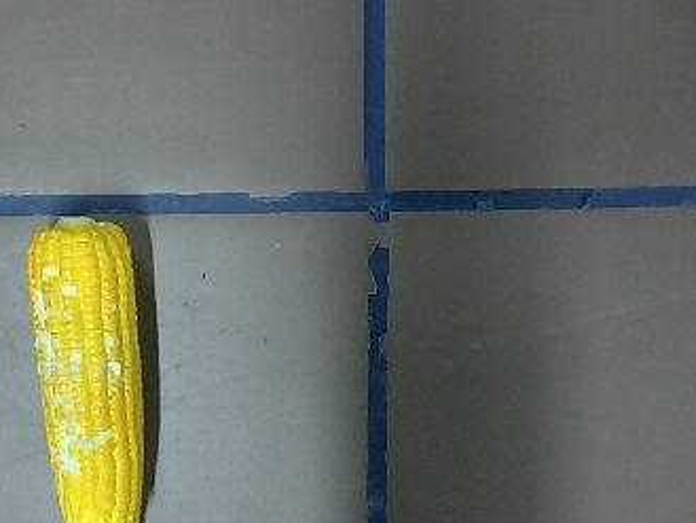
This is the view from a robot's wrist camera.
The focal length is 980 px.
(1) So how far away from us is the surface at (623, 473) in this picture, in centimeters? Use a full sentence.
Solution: The distance from the camera to the surface at (623, 473) is 51.6 centimeters.
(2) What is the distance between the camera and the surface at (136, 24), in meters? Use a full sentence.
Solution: From the lens, the surface at (136, 24) is about 0.463 meters away.
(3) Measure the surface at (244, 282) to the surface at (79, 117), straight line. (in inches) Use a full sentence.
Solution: Measured in 3D, the distance from the surface at (244, 282) to the surface at (79, 117) is 4.5 inches.
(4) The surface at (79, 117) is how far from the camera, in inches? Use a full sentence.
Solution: The distance from the camera to the surface at (79, 117) is 18.4 inches.
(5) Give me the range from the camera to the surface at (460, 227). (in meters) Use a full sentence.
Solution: The camera is separated from the surface at (460, 227) by 0.490 meters.
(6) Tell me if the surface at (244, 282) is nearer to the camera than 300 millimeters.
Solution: No
